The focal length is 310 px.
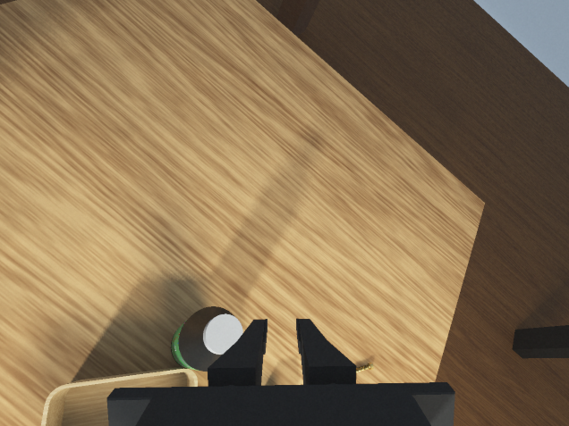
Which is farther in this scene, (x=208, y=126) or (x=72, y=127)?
(x=208, y=126)

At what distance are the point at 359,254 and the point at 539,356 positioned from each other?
1547 millimetres

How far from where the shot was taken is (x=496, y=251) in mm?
1818

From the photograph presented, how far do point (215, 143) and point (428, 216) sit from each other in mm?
468

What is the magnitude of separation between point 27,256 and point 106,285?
0.305 feet

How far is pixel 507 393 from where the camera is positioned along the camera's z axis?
4.687 feet

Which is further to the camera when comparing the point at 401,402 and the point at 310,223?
the point at 310,223

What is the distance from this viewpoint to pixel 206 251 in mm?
453

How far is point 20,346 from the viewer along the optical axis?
0.334 m

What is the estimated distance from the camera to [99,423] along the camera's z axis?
13.03 inches

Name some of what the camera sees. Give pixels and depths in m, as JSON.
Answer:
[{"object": "bottle", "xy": [213, 338], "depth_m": 0.243}, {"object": "bin", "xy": [93, 397], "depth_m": 0.337}, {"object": "bolt", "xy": [365, 367], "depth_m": 0.466}]

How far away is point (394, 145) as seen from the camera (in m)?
0.724

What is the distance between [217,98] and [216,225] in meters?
0.255

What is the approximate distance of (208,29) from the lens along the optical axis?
2.103 ft

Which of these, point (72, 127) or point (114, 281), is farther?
point (72, 127)

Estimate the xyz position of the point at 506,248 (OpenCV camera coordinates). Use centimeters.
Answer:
(134.3, 21.6, 186.4)

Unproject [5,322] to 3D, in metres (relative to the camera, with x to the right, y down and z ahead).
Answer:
(-0.304, 0.120, 0.337)

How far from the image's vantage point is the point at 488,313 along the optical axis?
5.202ft
